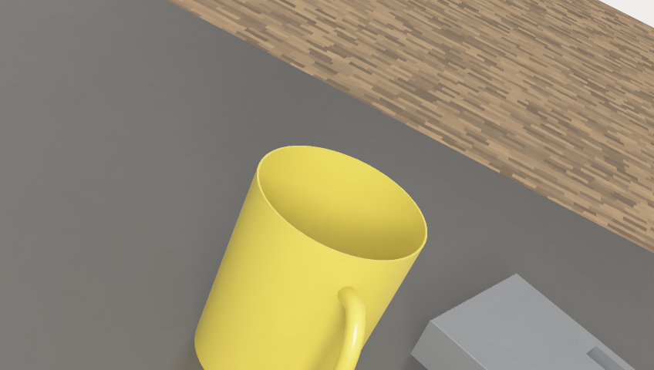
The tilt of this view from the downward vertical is 60 deg.
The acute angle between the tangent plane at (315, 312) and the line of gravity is 2 deg.
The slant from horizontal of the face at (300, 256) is 89 deg.
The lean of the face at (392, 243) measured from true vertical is 2 deg.
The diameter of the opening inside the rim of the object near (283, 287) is 9.7cm.
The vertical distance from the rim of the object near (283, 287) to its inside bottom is 11.6cm.
